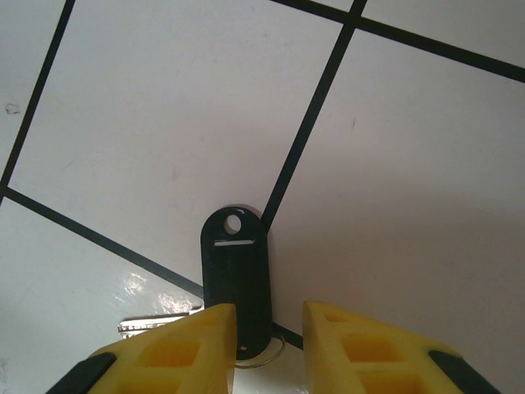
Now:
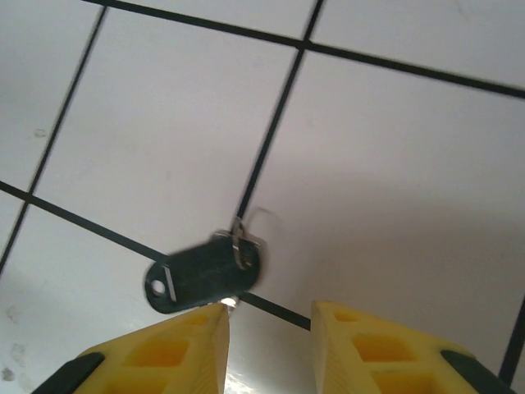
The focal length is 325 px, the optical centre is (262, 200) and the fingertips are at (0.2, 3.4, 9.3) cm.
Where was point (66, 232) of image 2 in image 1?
[46, 232]
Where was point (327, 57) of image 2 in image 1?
[380, 37]
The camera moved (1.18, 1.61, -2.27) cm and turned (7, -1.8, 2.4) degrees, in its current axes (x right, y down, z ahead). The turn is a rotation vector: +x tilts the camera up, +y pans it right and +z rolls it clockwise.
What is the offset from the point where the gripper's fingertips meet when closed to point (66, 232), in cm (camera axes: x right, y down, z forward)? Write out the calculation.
In image 1: (46, 232)
Lens distortion: small
With the camera's turn undone = (46, 232) rotated by (-7, 1.8, -2.4) degrees = (58, 281)
Shift in y = 281 - 232 = 49 px
Pixels from centre = 281 - 200 = 81 px
Depth = (focal length × move down - pixels from centre × move ahead) / shift = (325 × 1.61 - 81 × (-2.27)) / 49 = (523.25 - (-183.87)) / 49 = 707.12 / 49 = 14.4 cm
Right of the camera = (x - centre x) × depth / focal length = (66 - 262) × 14.4 / 325 = -8.7 cm
Down from the camera = (y - centre y) × depth / focal length = (232 - 200) × 14.4 / 325 = 1.4 cm
From the fingertips = (right, down, depth) - fingertips = (-8.7, 1.4, 14.4) - (0.2, 3.4, 9.3) = (-8.9, -2.0, 5.1) cm
Between the fingers? no
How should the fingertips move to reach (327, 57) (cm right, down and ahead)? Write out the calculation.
In image 1: (380, 37)
Lens distortion: small
With the camera's turn undone = (380, 37) rotated by (-7, 1.8, -2.4) degrees = (379, 78)
Shift in x = 379 - 327 = 52 px
Pixels from centre = 379 - 262 = 117 px
Depth = (focal length × move right - pixels from centre × move ahead) / shift = (325 × 1.18 - 117 × (-2.27)) / 52 = (383.5 - (-265.59)) / 52 = 649.09 / 52 = 12.5 cm
Right of the camera = (x - centre x) × depth / focal length = (327 - 262) × 12.5 / 325 = 2.5 cm
Down from the camera = (y - centre y) × depth / focal length = (57 - 200) × 12.5 / 325 = -5.5 cm
From the fingertips = (right, down, depth) - fingertips = (2.5, -5.5, 12.5) - (0.2, 3.4, 9.3) = (2.3, -8.9, 3.2) cm
Between the fingers? no
